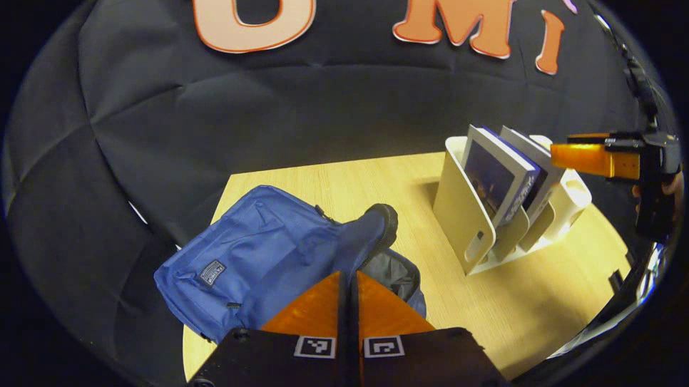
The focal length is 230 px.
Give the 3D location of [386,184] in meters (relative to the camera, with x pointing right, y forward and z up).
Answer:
(0.116, 0.622, 0.028)

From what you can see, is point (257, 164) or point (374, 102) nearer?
point (374, 102)

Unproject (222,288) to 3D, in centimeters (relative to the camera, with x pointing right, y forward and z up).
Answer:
(-18.5, 28.7, -16.8)

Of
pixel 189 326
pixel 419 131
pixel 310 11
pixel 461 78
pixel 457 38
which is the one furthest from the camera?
pixel 419 131

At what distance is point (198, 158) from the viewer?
58.0 cm

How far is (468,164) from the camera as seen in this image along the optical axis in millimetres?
400

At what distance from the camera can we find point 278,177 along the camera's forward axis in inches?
26.56

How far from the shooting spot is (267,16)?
1.052 feet

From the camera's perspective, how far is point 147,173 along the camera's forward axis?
1.595ft

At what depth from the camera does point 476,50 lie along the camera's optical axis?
41.0 centimetres

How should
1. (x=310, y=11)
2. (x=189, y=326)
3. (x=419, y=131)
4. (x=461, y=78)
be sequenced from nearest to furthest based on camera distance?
(x=189, y=326) < (x=310, y=11) < (x=461, y=78) < (x=419, y=131)

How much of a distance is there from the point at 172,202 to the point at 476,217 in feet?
2.65

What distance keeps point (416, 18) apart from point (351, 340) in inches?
23.38

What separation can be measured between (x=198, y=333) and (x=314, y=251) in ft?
0.81

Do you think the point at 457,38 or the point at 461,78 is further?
the point at 461,78

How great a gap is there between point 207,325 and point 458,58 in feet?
2.67

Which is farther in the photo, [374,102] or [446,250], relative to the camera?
[374,102]

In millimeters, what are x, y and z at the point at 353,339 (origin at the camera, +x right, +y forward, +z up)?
(4, 74, -67)

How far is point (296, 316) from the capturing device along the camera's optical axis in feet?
0.29

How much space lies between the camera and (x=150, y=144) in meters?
0.46

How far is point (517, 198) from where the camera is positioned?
0.888 ft

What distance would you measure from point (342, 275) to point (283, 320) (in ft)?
0.18

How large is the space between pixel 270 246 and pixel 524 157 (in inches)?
17.59
